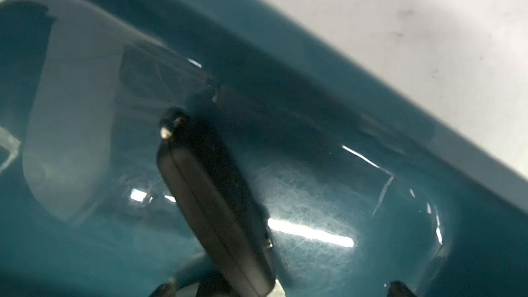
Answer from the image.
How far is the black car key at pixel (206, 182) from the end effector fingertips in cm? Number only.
4.9

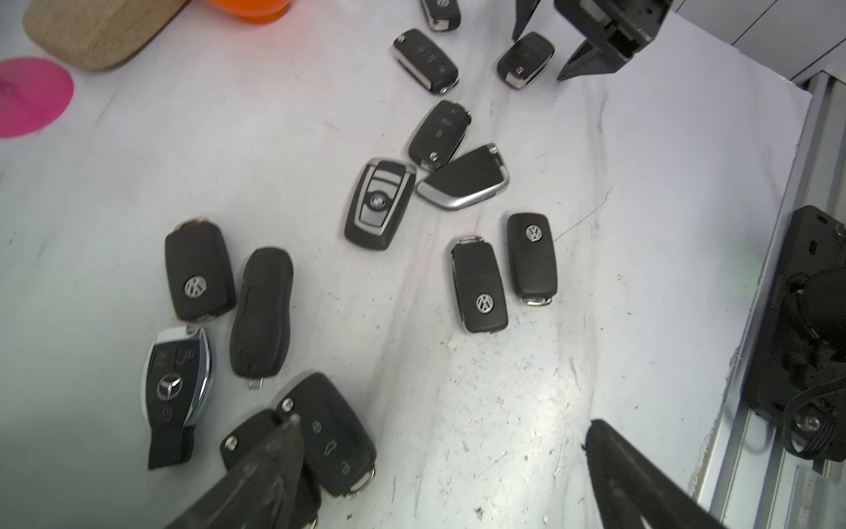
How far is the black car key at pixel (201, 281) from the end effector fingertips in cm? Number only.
18.1

